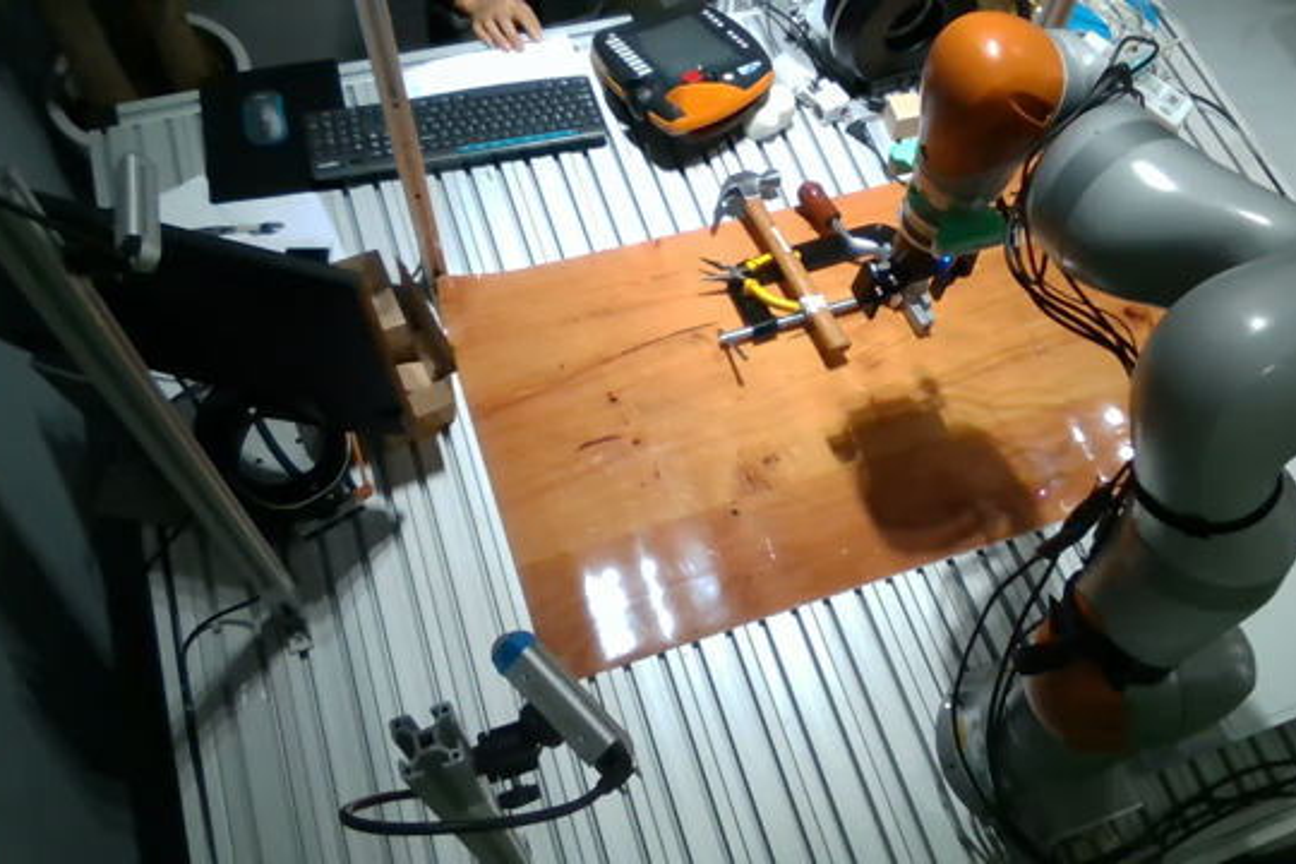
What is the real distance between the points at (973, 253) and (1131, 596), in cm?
50.5
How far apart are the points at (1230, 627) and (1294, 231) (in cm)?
31.7
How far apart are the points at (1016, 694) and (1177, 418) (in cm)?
37.3
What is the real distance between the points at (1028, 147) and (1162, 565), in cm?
40.2
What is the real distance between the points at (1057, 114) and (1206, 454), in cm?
40.0
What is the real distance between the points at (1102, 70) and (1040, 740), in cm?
61.1
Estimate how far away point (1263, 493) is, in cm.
77.1
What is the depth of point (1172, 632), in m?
0.884
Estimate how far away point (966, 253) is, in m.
1.275
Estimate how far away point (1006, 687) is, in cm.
102.6
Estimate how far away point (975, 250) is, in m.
1.262
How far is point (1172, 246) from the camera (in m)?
0.822
